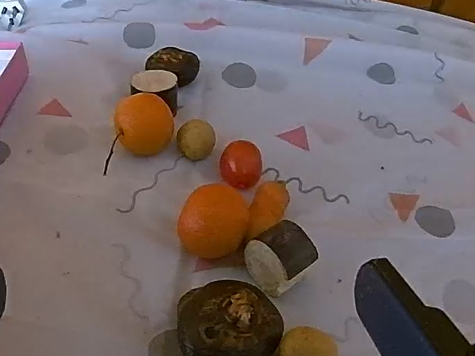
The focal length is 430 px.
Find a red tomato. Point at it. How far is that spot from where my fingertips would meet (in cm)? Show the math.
Where the fingertips would meet: pixel (180, 250), depth ≈ 12.9 cm
Red tomato: pixel (241, 163), depth ≈ 25.5 cm
Ahead = object depth - fingertip depth = 25.5 - 12.9 = 12.6 cm
Right of the fingertips ≈ 3.8 cm
Down from the fingertips ≈ -1.8 cm
Straight-line distance = sqrt(ahead^2 + right^2 + down^2) = sqrt(12.6^2 + 3.8^2 + (-1.8)^2) = 13.3 cm
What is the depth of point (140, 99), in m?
0.275
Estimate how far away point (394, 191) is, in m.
0.265
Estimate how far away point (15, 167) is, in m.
0.267
